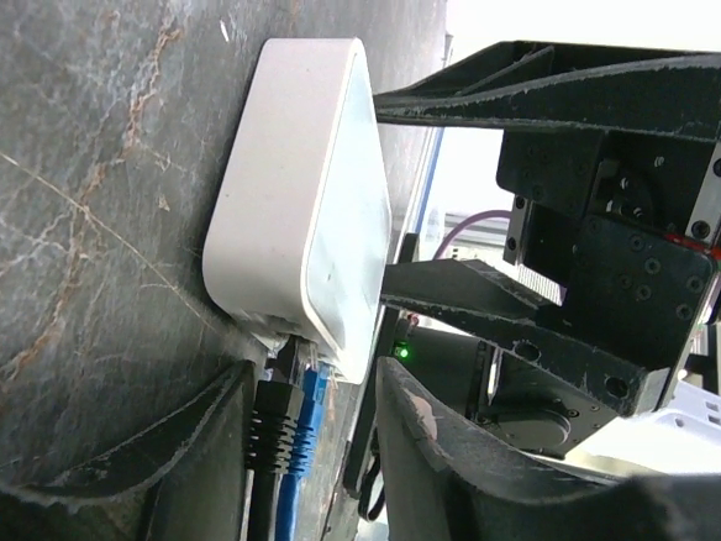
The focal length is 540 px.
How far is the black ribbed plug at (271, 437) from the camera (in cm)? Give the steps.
Real span ≈ 2.3 cm
Endpoints: (265, 471), (282, 383)
Span in pixels = sqrt((282 - 265)^2 + (471 - 383)^2) = 90 px
Depth = focal length * real span / span in pixels = 540 * 2.3 / 90 = 13.8 cm
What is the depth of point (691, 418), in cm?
33.4
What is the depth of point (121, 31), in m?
0.081
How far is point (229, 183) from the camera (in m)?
0.117
